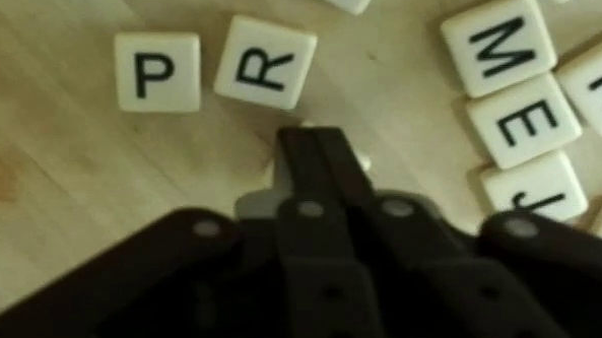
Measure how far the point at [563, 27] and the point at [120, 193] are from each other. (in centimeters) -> approx 10.7 centimeters
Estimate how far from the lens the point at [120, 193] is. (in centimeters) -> 18.4 centimeters or so.
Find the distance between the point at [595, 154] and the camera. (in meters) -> I'd say 0.184 meters.
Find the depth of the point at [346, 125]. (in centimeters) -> Maybe 17.7 centimeters.
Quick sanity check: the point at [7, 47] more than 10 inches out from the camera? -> no
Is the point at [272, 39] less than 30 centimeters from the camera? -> yes
